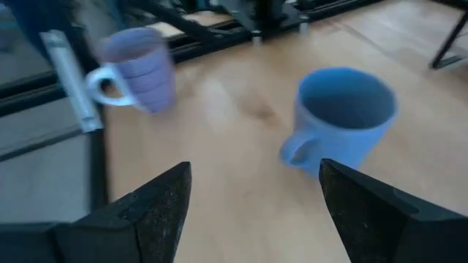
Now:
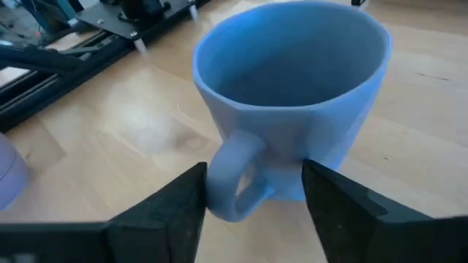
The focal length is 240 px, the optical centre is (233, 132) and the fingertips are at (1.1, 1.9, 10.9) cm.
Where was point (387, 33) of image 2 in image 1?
[398, 105]
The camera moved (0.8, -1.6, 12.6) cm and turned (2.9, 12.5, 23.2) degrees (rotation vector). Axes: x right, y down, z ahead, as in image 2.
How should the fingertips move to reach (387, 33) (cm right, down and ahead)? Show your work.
In image 1: (398, 105)
Lens distortion: small
Corrected for the turn = (398, 105) rotated by (-2.9, -12.5, -23.2) degrees = (312, 73)
Parallax in x = 312 - 387 = -75 px
Pixels from centre = 312 - 233 = 79 px
Depth = (focal length · move right - pixels from centre · move ahead) / parallax = (240 · 0.8 - 79 · 12.6) / (-75) = (192 - 995.4) / (-75) = -803.4 / (-75) = 10.7 cm
Right of the camera = (x - centre x) · depth / focal length = (387 - 233) · 10.7 / 240 = 6.9 cm
Down from the camera = (y - centre y) · depth / focal length = (33 - 132) · 10.7 / 240 = -4.4 cm
From the fingertips = (right, down, depth) - fingertips = (6.9, -4.4, 10.7) - (1.1, 1.9, 10.9) = (5.8, -6.3, -0.2) cm
Between the fingers? no
